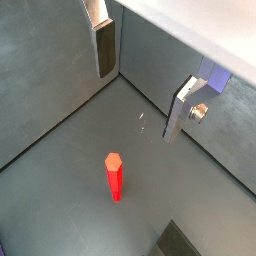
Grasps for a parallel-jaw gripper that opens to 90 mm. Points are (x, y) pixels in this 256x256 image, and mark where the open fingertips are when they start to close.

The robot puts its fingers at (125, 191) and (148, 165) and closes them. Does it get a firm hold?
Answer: No

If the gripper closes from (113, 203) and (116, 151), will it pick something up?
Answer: Yes

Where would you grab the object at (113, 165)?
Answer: [[99, 178], [128, 173]]

